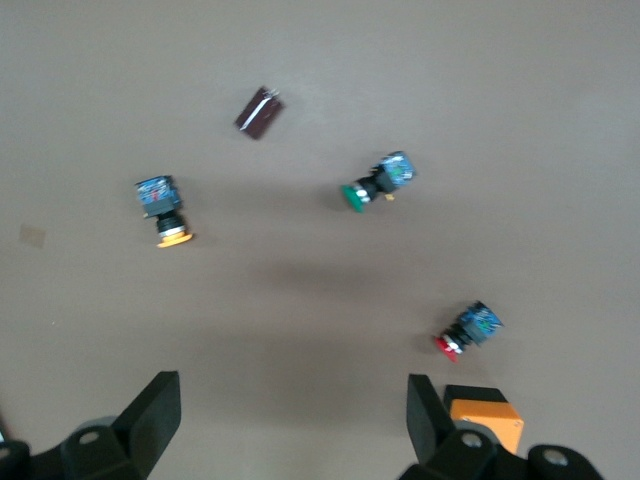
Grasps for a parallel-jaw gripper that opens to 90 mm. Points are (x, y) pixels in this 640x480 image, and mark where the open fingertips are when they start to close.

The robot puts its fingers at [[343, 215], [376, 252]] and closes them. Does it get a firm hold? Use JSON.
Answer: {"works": false, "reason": "misses"}

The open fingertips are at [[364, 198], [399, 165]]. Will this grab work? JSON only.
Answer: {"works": false, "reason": "too_narrow"}

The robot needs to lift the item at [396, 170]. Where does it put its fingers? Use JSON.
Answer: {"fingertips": [[364, 161], [393, 205]]}

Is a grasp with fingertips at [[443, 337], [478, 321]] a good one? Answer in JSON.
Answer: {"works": false, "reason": "too_narrow"}

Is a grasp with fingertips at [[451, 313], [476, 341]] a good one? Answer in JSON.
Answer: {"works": true}

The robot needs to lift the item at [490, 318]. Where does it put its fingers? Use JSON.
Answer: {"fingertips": [[442, 354], [485, 299]]}

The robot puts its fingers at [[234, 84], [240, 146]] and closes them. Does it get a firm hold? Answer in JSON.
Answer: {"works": false, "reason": "slips"}

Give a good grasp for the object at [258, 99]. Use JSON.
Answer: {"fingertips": [[241, 98], [279, 128]]}

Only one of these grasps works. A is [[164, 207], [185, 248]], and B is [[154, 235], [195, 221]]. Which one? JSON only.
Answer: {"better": "B", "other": "finger_hits_object"}

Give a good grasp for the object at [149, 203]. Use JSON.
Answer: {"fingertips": [[139, 214], [193, 204]]}

